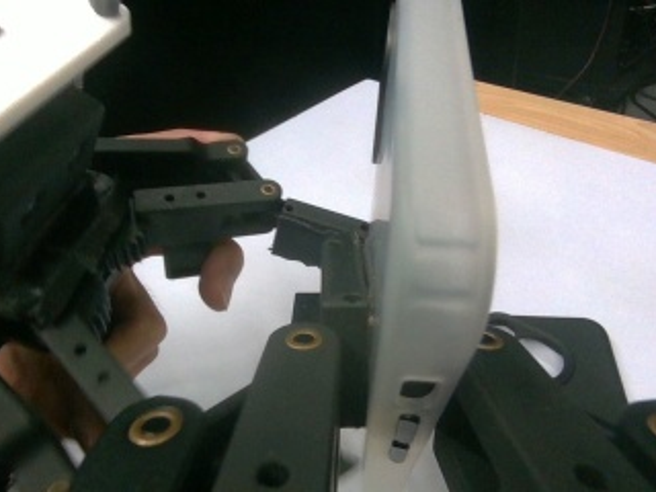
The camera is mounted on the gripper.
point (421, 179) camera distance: 0.052 m
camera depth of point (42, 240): 0.129 m
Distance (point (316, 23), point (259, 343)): 1.128 m
